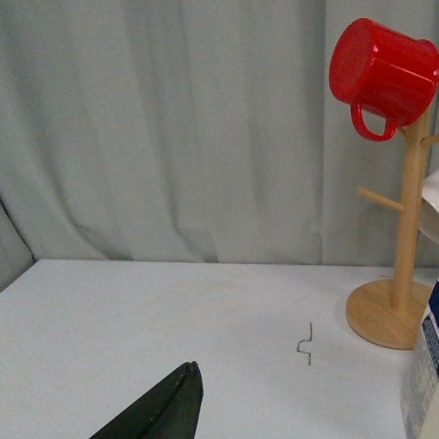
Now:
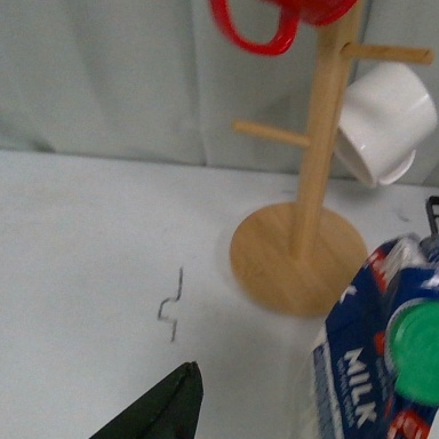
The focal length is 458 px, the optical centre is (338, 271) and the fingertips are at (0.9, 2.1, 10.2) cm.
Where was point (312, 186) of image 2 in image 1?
[407, 244]
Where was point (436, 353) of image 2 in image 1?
out of view
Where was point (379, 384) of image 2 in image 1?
out of view
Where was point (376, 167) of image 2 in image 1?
out of view
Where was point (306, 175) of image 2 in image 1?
[402, 233]
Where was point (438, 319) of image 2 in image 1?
out of view
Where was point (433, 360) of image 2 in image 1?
out of view
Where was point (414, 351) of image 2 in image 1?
out of view
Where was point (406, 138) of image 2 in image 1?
out of view
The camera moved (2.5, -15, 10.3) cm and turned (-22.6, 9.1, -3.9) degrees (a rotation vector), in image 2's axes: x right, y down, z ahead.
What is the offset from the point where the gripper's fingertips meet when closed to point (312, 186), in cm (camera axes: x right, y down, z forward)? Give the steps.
Same point in image 1: (407, 244)
Lens distortion: small
Without the rotation = (407, 244) rotated by (22.6, -9.1, 3.9) degrees = (345, 52)
Disparity in y = 52 − 186 = -134 px
Pixels from centre = 52 − 271 = -219 px
Depth = (focal length × move down − pixels from centre × move ahead) / disparity = (458 × (-15) − (-219) × 10.3) / (-134) = (-6870 − (-2255.7)) / (-134) = -4614.3 / (-134) = 34.4 cm
Right of the camera = (x − centre x) × depth / focal length = (312 − 338) × 34.4 / 458 = -2.0 cm
Down from the camera = (y − centre y) × depth / focal length = (186 − 271) × 34.4 / 458 = -6.4 cm
From the fingertips = (right, down, depth) − fingertips = (-2.0, -6.4, 34.4) − (0.9, 2.1, 10.2) = (-2.9, -8.5, 24.2) cm
Between the fingers? no
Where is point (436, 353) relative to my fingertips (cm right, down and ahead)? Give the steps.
Same point in image 1: out of view, so can't triangulate
Estimated depth ≈ 15.9 cm
Right of the camera = (x − centre x) × depth / focal length = (436 − 338) × 15.9 / 458 = 3.4 cm
Down from the camera = (y − centre y) × depth / focal length = (353 − 271) × 15.9 / 458 = 2.8 cm
From the fingertips = (right, down, depth) − fingertips = (3.4, 2.8, 15.9) − (0.9, 2.1, 10.2) = (2.5, 0.7, 5.7) cm
Between the fingers? no
